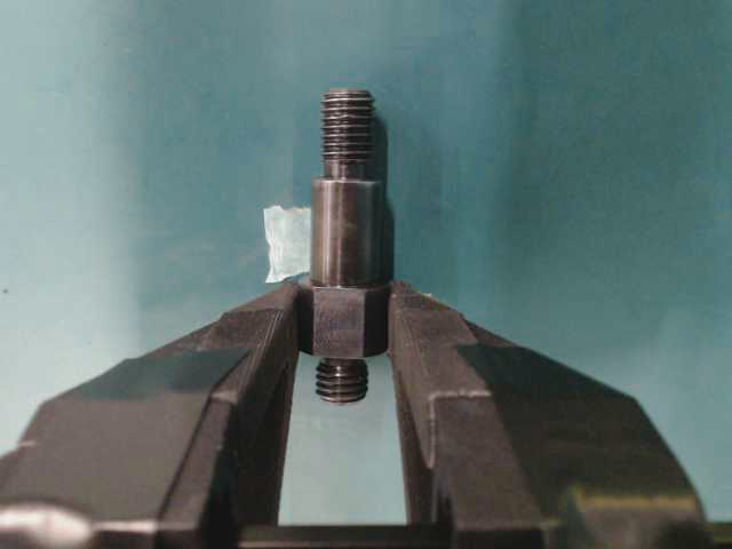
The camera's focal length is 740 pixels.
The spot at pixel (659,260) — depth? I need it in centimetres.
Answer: Approximately 14.0 centimetres.
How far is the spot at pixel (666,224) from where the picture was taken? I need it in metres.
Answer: I'd say 0.138 metres.
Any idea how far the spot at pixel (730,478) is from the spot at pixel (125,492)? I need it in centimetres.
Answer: Roughly 13.4 centimetres.
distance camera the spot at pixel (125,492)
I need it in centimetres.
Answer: Maybe 6.3 centimetres.
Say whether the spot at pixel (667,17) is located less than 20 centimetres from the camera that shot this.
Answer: Yep
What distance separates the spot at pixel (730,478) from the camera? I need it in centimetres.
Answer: It's 15.4 centimetres away.
